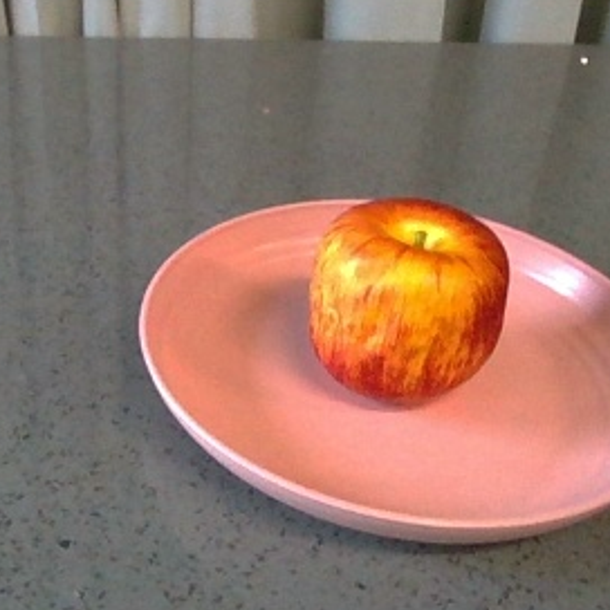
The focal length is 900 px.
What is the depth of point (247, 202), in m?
0.477
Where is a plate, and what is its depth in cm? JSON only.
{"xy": [530, 447], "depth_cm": 30.7}
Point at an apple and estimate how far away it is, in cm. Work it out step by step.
Pixel: (411, 272)
Edge pixels: (409, 200), (409, 404)
Size in pixels = 404 - 200 = 204 px
Actual size ~ 7.3 cm
Distance from the camera = focal length * actual size / size in pixels = 900 * 7.3 / 204 = 32.2 cm
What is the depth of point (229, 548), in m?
0.274
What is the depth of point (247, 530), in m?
0.280
